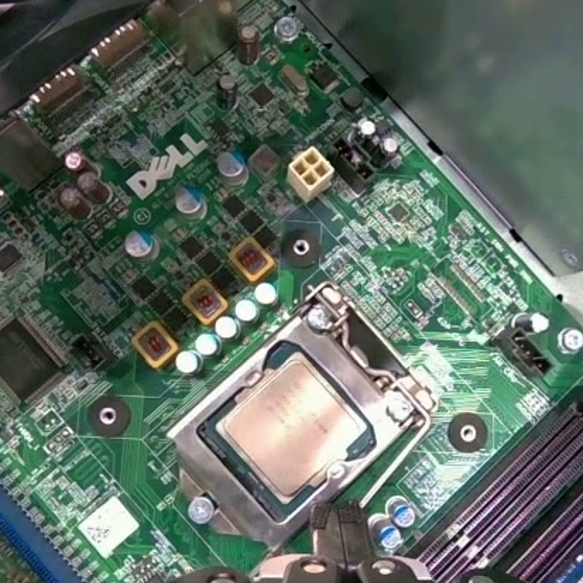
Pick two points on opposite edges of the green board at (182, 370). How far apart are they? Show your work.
Real size: about 15.8 cm
Endpoints: (31, 514), (418, 149)
Size in the image = sqrt((418 - 31)^2 + (514 - 149)^2) = 532 px
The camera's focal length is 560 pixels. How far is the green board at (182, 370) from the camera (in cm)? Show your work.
Distance from the camera = focal length * real size / size in the image = 560 * 15.8 / 532 = 16.6 cm
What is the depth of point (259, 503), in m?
0.158
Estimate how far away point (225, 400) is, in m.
0.161
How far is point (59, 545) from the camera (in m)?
0.156
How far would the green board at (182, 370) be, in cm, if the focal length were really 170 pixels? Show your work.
Distance from the camera = focal length * real size / size in the image = 170 * 15.8 / 532 = 5.0 cm
